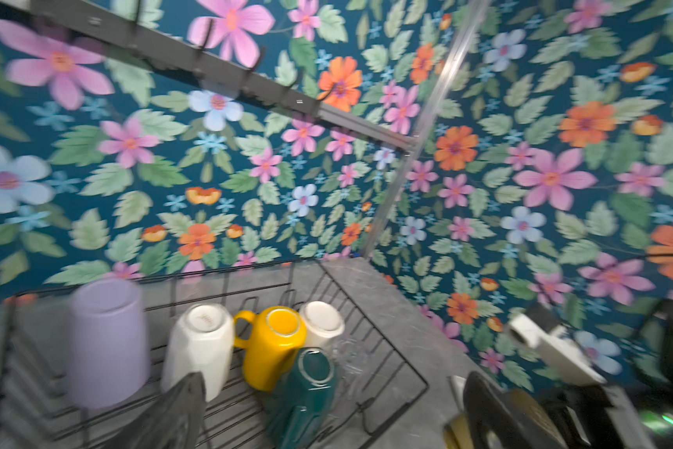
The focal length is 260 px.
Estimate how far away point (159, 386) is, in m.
0.380
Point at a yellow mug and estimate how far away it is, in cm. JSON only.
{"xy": [276, 339], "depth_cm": 36.5}
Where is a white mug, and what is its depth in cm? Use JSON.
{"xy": [200, 343], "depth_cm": 31.4}
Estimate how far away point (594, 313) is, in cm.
57.4
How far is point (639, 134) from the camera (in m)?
0.517
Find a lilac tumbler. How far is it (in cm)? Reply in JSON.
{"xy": [109, 363], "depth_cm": 29.8}
